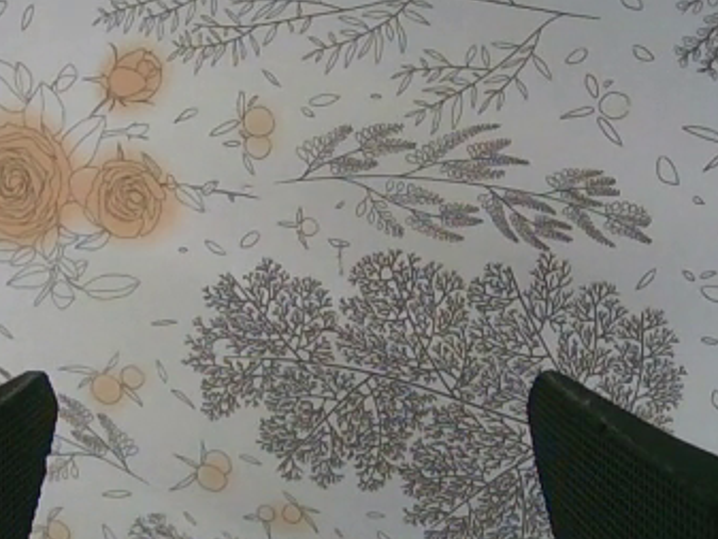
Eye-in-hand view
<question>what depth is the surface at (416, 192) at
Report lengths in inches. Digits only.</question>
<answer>10.2</answer>
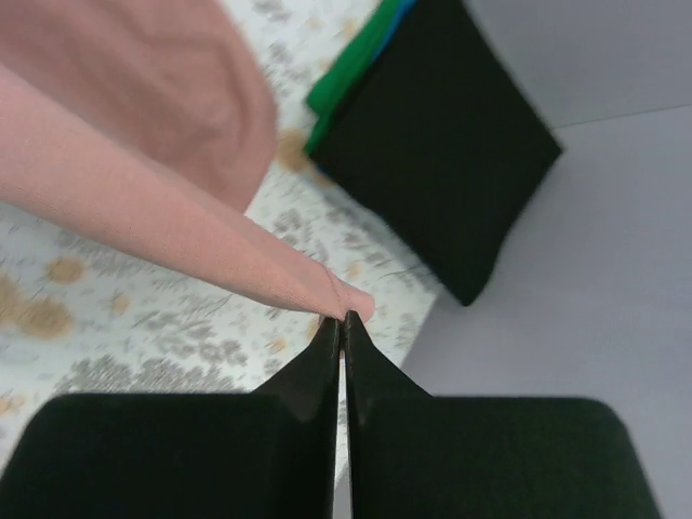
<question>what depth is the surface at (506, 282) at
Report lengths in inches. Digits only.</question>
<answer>19.4</answer>
